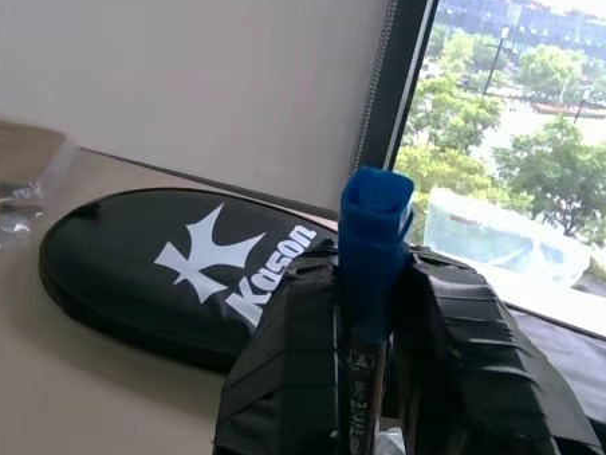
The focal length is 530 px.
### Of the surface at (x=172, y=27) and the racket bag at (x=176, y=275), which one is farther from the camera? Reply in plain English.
My answer is the surface at (x=172, y=27).

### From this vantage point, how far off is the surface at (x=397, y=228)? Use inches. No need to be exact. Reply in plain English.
It's about 3 inches away.

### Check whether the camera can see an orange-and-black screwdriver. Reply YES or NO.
NO

